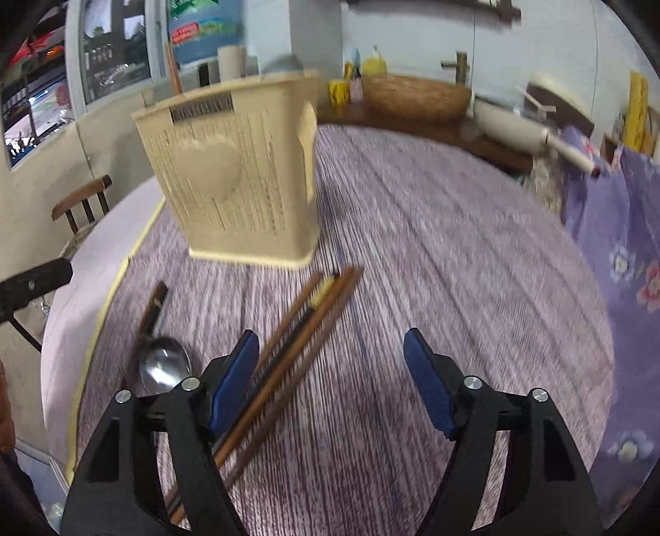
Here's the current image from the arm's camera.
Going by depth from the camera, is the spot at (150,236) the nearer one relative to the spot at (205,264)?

no

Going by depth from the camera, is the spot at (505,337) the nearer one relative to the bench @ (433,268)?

yes

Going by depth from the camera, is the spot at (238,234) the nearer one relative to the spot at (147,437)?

no

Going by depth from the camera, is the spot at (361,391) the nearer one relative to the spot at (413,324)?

yes

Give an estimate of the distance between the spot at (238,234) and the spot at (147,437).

17.6 cm

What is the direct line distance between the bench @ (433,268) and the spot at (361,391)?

12.8 cm

